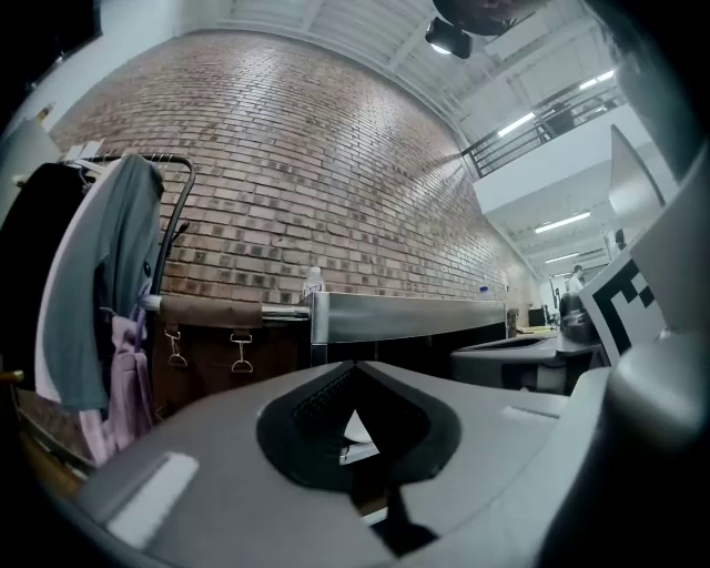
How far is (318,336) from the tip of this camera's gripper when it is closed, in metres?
0.141

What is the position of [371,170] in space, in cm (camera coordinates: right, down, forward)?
(11.1, -78.5, 105.2)

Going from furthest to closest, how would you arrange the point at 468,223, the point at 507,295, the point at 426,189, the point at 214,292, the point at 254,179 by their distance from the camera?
the point at 507,295 → the point at 468,223 → the point at 426,189 → the point at 254,179 → the point at 214,292

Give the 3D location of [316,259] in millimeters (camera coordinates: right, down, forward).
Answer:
(-175, -102, 745)

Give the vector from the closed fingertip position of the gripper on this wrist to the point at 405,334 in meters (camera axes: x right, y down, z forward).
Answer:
(0.085, 0.045, 0.185)

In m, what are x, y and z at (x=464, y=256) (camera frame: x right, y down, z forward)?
(1.084, -0.246, 1.490)

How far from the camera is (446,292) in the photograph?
1.200 m

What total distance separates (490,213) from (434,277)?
7.090 ft

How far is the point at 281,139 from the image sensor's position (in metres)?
0.753

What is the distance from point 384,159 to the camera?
1168mm

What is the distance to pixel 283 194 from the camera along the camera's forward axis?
716mm

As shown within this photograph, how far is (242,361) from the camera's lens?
0.199 meters

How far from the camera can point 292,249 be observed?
69.8 centimetres

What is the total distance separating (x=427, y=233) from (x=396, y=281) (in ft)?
1.852

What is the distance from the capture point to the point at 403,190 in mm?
1185

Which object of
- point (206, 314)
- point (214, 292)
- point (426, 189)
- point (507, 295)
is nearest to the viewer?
point (206, 314)

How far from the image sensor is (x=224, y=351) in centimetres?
19.3

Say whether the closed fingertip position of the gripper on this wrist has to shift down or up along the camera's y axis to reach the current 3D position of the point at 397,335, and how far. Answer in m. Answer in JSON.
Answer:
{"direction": "down", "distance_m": 0.044}

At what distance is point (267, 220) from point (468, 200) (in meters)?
2.543

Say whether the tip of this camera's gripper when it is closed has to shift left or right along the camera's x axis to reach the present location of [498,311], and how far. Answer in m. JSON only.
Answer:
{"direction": "right", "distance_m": 0.519}

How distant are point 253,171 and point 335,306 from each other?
84.6cm

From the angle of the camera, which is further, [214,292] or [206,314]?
[214,292]

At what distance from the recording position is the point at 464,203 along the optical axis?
183.4 cm

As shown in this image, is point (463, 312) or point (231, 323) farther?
point (463, 312)

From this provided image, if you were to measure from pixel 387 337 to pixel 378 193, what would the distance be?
1028mm

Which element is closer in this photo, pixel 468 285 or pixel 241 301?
pixel 241 301

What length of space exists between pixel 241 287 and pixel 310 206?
49.4cm
